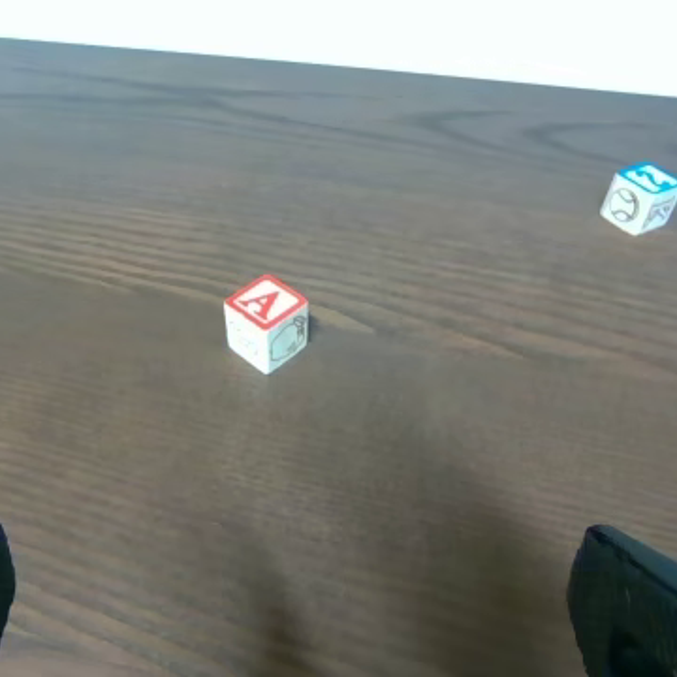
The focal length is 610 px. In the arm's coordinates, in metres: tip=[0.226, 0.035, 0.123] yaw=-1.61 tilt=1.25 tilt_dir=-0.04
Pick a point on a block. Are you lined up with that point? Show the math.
Block: at (267, 307)
Spot straight below the gripper: below the image
Error right in the image ≈ -0.010 m
Error up in the image ≈ 0.172 m
Image right, in the arm's axes = (cos(yaw), sin(yaw)) = (cos(-1.61), sin(-1.61)) = (-0.039, -0.999)
Image up, in the arm's axes = (-sin(yaw), cos(yaw)) = (0.999, -0.039)
Move = error right × image right + error up × image up = -0.010 × (-0.039, -0.999) + 0.172 × (0.999, -0.039) = (0.172, 0.003) m
New position = tip + move = (0.226, 0.035) + (0.172, 0.003) = (0.398, 0.038) m
Length of the move = √(0.172² + 0.003²) = 0.172 m
Lined up (within 0.02 m)? 0.172 ≥ 0.02, so no
